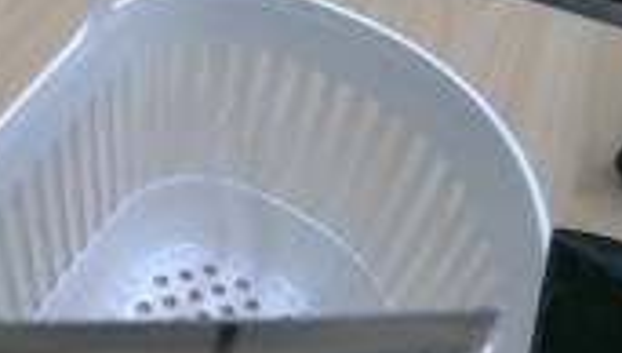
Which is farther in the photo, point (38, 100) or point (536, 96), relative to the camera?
point (536, 96)

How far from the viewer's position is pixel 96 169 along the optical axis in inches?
8.11

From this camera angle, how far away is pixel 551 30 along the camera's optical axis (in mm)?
391

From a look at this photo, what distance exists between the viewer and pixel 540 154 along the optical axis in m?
0.335

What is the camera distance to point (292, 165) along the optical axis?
0.765ft

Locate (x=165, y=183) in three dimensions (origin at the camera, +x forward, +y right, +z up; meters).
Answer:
(0.242, -0.046, -0.002)

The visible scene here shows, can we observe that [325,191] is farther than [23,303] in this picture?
Yes

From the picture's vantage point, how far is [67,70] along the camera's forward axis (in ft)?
0.567

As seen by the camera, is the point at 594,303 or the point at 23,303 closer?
the point at 594,303

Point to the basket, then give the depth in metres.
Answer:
(485,169), 0.184 metres

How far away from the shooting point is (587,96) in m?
0.363

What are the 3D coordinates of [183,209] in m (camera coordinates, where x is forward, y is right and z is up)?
(0.249, -0.041, -0.010)

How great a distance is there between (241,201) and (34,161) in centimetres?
8.8

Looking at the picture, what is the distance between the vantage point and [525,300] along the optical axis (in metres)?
0.162

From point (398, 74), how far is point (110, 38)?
0.070m

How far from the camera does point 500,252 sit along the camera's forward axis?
176 millimetres

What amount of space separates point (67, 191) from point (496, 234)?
102 millimetres

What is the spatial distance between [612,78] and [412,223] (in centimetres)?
20.0
